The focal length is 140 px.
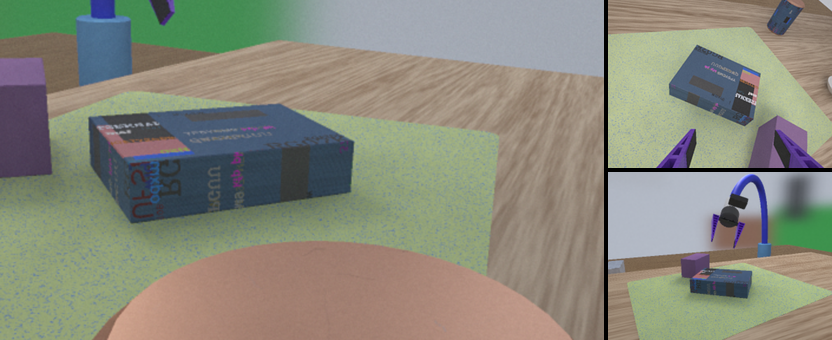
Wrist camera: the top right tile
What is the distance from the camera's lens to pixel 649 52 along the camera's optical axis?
0.974 ft

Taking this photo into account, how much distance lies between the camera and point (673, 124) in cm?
22.9

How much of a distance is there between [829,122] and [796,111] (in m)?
0.091

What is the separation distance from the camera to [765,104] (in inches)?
12.01

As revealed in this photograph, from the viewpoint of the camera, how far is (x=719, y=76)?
265mm

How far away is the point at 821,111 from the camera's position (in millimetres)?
341

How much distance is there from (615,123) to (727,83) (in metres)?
0.182

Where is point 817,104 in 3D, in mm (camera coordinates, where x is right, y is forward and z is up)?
(251, 353, -52)

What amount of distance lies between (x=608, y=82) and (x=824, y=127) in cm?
44.4

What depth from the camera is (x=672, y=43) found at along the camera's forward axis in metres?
0.330

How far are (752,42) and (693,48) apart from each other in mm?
190

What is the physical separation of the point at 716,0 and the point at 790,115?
1.509 feet

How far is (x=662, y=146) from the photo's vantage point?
20.8 cm

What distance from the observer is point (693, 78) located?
0.805ft

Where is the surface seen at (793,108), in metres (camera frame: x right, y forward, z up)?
(0.172, 0.323, -0.056)

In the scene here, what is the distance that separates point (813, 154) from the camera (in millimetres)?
269

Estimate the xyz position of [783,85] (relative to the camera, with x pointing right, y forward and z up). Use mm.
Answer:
(164, 356, -5)
